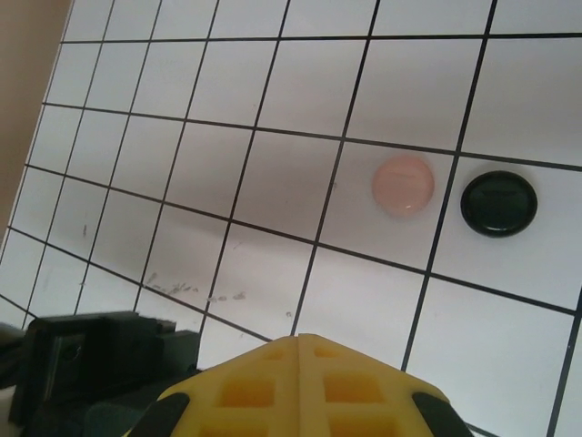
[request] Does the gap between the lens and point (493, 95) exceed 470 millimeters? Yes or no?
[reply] no
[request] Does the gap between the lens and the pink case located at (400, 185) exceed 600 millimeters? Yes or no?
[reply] no
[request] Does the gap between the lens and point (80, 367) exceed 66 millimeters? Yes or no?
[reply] yes
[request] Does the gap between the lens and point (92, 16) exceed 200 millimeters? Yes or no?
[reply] yes
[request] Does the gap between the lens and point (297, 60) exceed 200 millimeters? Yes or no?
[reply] yes
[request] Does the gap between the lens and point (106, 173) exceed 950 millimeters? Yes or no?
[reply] no
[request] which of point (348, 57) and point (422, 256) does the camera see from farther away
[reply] point (348, 57)
